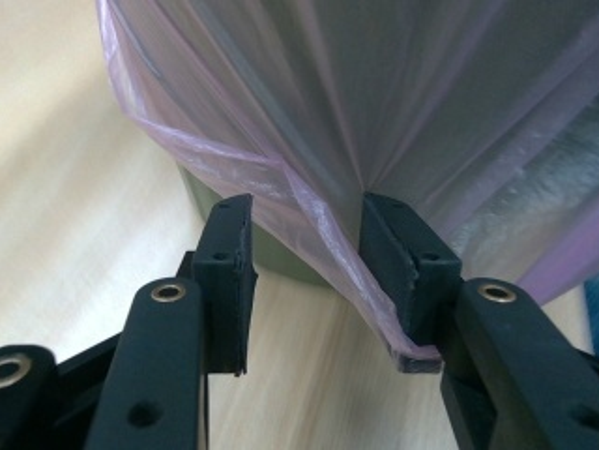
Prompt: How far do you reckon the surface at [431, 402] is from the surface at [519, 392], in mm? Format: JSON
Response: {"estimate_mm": 88}

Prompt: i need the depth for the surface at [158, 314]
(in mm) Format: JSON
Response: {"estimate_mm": 66}

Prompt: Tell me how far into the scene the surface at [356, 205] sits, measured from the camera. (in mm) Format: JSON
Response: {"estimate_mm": 115}

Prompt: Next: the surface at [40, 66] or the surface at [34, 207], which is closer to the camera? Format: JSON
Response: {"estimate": "surface at [34, 207]"}

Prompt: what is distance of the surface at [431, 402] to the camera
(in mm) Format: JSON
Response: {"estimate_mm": 133}

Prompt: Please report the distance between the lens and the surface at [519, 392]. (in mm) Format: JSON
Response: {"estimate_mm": 55}

